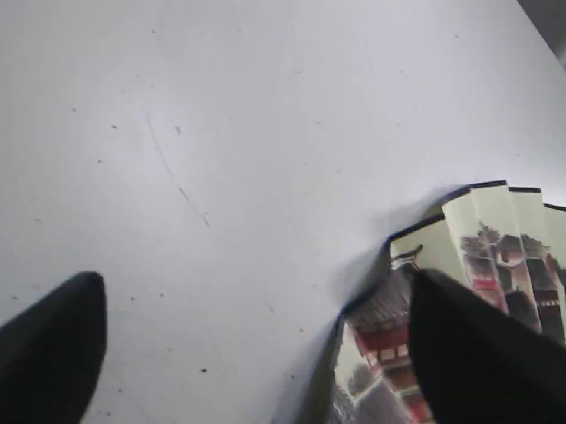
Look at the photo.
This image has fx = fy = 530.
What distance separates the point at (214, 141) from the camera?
21.2 cm.
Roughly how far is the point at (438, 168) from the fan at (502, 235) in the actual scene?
7.7 cm.
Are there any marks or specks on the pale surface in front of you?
Yes, specks and scratches.
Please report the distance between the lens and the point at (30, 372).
8.3 cm.
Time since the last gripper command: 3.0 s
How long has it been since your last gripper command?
3.0 s
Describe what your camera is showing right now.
A pale, mostly bare surface with scattered dark specks and a few scratches fills most of the view. At the lower right is a pleated, fan-like object with cream, red and dark printed areas. Blurry dark shapes, probably the gripper's fingers, show at the lower left and lower right.
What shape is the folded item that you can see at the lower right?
Fan-shaped, with pleats
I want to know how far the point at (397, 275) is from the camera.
28.1 cm.
